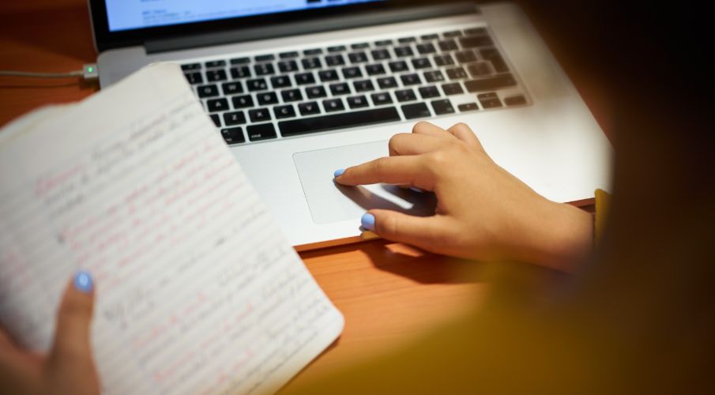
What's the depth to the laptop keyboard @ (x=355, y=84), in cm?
65.2 centimetres

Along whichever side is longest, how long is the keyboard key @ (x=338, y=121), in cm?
9.2 centimetres

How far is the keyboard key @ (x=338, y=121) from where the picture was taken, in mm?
628 millimetres

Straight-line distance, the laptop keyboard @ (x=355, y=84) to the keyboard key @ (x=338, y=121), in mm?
42 millimetres

